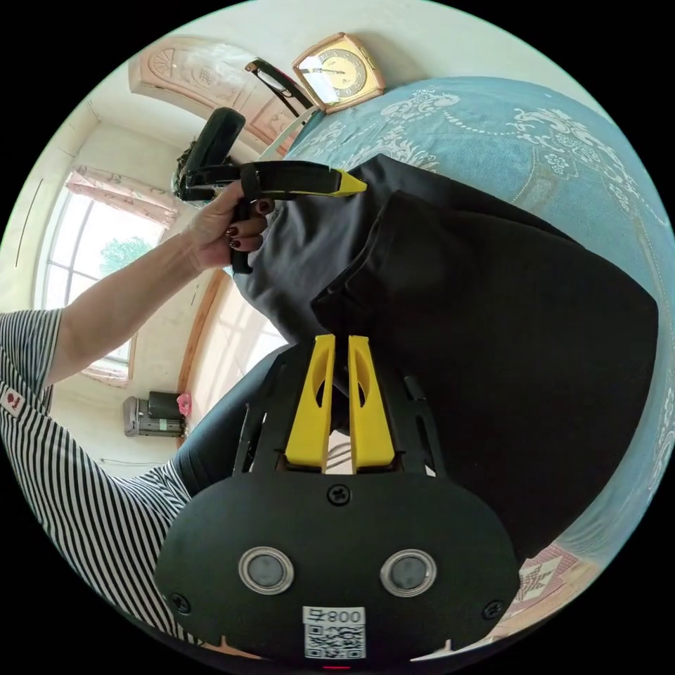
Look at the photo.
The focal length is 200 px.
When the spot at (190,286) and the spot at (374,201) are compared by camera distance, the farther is the spot at (190,286).
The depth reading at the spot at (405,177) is 7.6 in.
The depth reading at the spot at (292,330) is 9.8 in.
